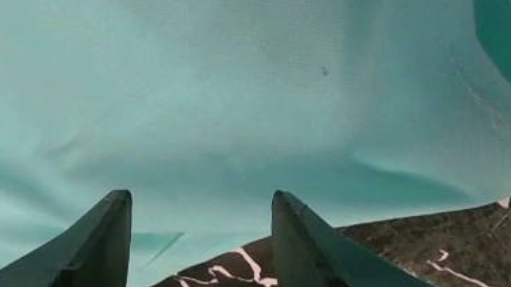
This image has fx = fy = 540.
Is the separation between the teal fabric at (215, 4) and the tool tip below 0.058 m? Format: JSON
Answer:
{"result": false}
